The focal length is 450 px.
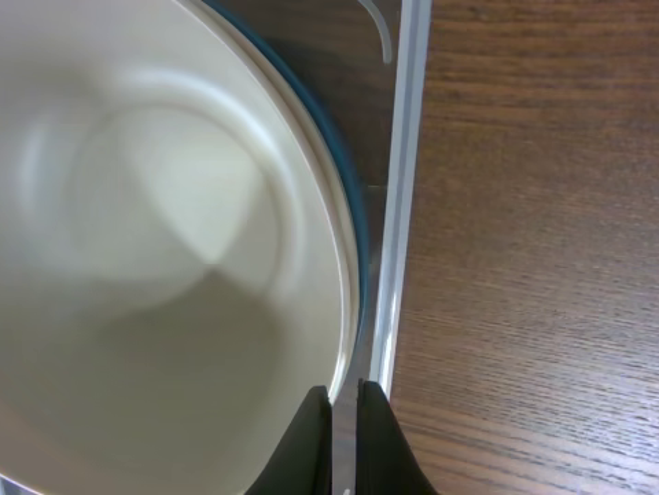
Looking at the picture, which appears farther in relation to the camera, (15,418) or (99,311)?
(99,311)

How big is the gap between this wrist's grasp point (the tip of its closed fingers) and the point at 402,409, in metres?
0.137

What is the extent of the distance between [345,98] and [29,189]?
0.138m

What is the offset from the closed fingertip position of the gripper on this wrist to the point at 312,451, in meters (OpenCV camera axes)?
(-0.003, -0.004, -0.028)

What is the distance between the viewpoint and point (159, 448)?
0.167 meters

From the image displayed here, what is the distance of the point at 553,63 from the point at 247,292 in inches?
5.95

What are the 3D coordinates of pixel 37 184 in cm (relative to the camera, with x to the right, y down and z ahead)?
(-12.4, -2.7, 18.8)

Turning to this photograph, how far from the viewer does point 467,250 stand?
18.8cm

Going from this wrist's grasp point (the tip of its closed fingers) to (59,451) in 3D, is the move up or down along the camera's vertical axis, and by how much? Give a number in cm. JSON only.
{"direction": "down", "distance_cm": 4.1}

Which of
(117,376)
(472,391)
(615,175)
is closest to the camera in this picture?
(615,175)

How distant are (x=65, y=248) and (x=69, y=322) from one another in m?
0.033

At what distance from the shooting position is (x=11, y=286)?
18.3cm

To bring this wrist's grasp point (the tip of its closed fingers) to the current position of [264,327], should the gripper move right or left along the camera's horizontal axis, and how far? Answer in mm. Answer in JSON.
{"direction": "left", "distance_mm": 28}

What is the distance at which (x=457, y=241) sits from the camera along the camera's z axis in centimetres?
18.8

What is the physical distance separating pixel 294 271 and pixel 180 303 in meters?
0.057

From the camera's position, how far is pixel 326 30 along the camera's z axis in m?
0.176

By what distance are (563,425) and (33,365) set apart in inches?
8.99

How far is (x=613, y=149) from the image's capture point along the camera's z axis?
0.162 m

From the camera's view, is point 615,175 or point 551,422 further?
point 551,422

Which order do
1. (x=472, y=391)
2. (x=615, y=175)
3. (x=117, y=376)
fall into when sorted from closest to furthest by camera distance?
(x=615, y=175) → (x=117, y=376) → (x=472, y=391)

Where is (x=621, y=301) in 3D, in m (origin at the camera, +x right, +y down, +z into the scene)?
(0.117, 0.022, 0.177)

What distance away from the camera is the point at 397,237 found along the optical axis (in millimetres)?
194

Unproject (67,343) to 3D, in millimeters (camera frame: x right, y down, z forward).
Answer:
(-110, 40, 187)

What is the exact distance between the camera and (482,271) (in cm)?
18.9

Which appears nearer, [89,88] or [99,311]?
[89,88]

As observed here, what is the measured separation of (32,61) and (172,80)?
0.162ft

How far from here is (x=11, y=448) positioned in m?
0.160
